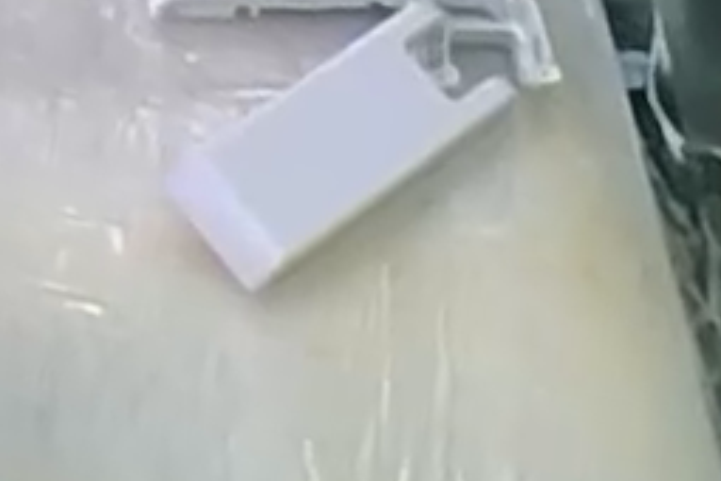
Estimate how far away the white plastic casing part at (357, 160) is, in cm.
46.8
